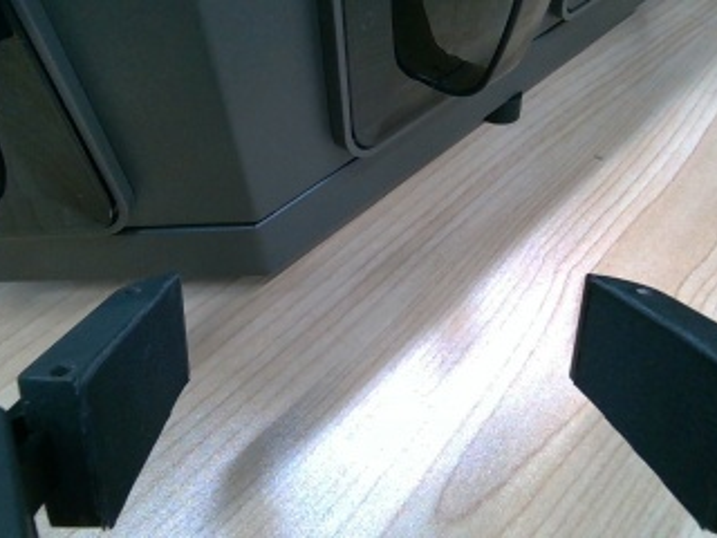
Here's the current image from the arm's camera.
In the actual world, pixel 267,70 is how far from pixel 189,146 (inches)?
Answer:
roughly 1.4 in
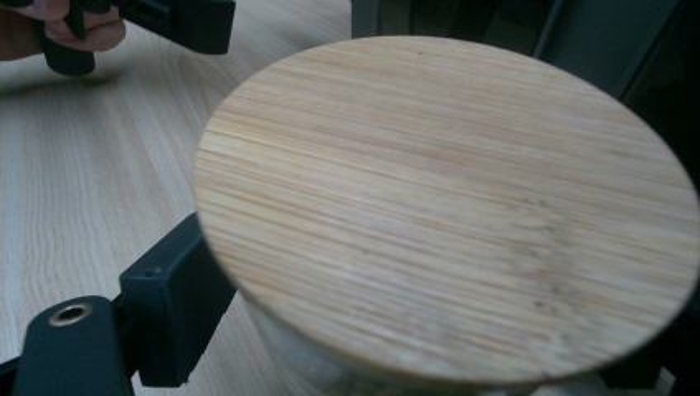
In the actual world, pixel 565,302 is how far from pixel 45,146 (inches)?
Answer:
roughly 10.8 in
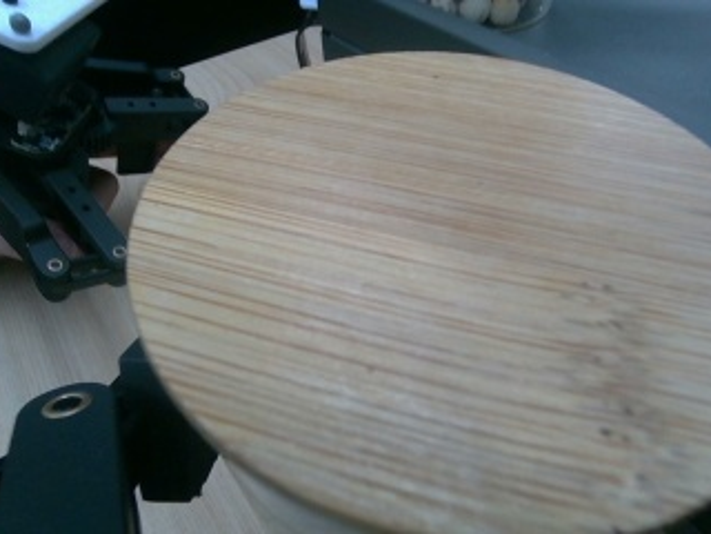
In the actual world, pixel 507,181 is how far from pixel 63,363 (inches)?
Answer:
roughly 10.4 in
